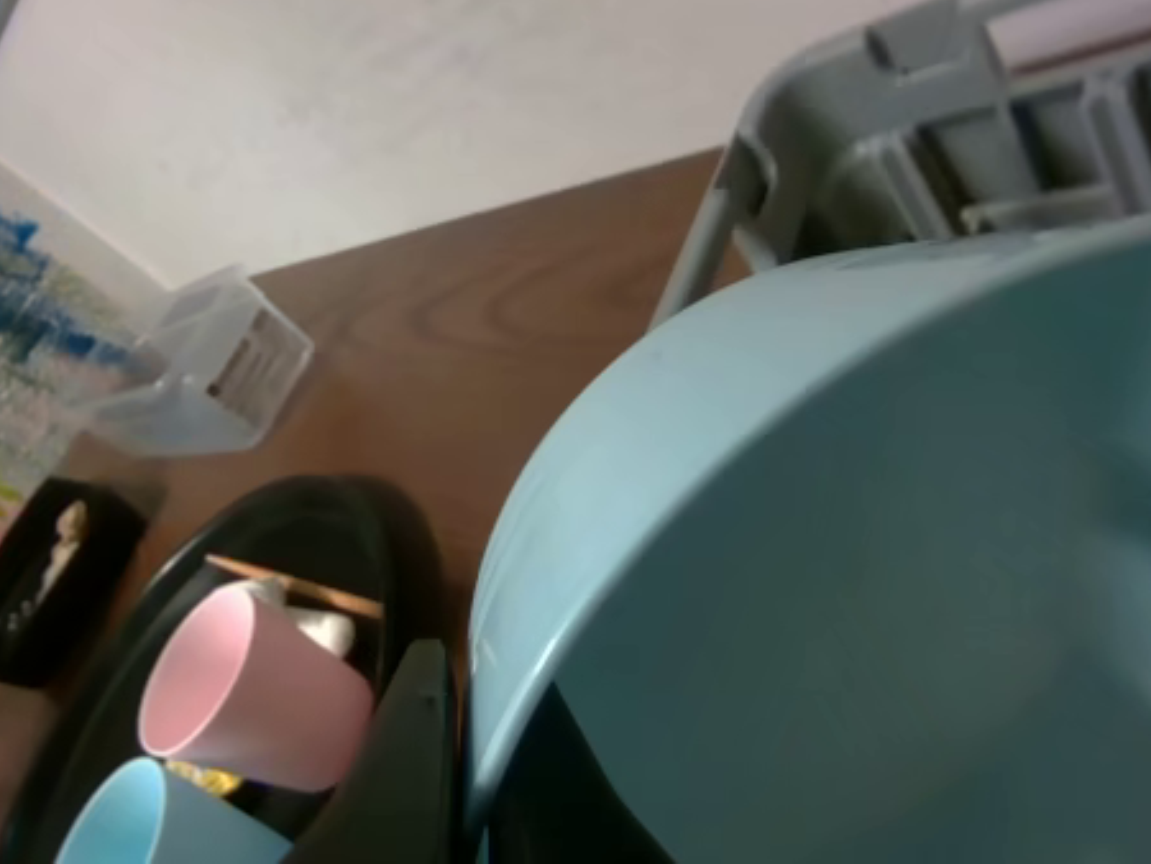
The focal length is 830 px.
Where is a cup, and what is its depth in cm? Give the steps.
Location: (254, 709)
Endpoints: (239, 773), (281, 610)
Span in the image = √((281 - 239)² + (773 - 610)²) = 168 px
True span ≈ 6.8 cm
Distance = focal length × true span / span in the image = 830 × 6.8 / 168 = 33.6 cm
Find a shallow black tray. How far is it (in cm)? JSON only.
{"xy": [333, 530], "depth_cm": 51.8}
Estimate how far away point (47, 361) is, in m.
1.095
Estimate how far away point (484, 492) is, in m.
0.444
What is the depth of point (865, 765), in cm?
13.3
